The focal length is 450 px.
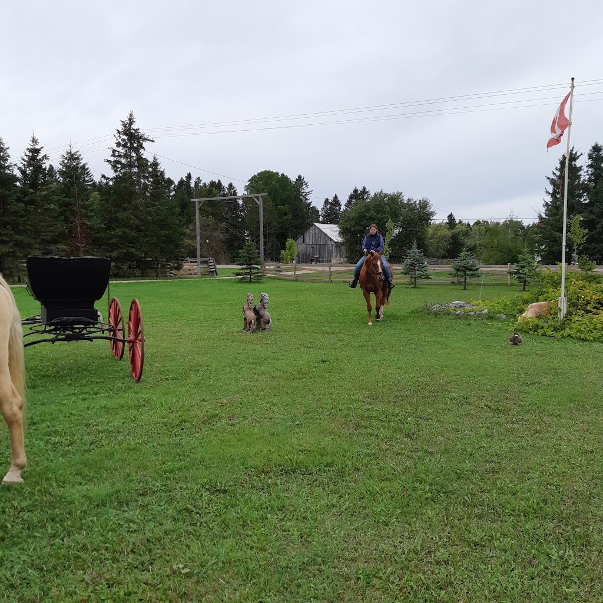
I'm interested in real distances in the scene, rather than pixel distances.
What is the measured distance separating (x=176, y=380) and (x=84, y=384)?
1.10 metres

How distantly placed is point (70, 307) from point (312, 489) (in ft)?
14.1

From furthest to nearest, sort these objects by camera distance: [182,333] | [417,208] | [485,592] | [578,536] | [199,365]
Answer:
1. [417,208]
2. [182,333]
3. [199,365]
4. [578,536]
5. [485,592]

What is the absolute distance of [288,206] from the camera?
65.8 m

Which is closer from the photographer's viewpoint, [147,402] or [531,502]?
[531,502]

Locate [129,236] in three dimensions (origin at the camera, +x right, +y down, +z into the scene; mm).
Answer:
(-10908, -4135, 28375)

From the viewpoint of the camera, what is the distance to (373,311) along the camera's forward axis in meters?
11.8

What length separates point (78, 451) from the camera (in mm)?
3562

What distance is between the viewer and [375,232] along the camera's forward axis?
10969mm

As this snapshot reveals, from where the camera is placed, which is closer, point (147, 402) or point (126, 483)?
point (126, 483)

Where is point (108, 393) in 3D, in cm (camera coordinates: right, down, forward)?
(-221, 105, 509)

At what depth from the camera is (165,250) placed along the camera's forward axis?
101ft

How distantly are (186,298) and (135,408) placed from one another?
40.3 ft

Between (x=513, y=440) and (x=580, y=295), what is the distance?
25.4ft

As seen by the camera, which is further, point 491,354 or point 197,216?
point 197,216

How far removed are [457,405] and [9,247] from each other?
25.2 m

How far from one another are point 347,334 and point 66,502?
675 cm

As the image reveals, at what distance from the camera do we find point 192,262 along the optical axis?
127ft

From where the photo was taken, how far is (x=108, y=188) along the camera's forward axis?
95.8 feet

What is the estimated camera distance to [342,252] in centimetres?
5200

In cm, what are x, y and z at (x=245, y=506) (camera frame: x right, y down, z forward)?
(-34, 126, 275)

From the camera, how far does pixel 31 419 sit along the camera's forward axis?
4.24m

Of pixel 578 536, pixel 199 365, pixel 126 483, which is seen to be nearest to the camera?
pixel 578 536
